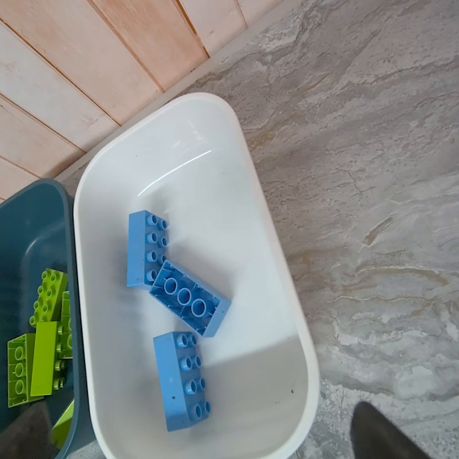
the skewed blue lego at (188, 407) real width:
32 mm.
